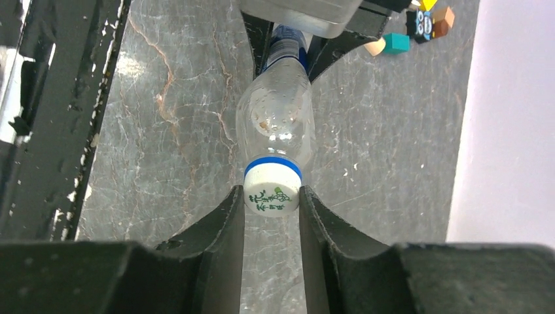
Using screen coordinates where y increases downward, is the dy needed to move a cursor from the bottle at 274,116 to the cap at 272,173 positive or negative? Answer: positive
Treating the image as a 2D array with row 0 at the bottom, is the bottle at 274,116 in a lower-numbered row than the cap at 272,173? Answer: no
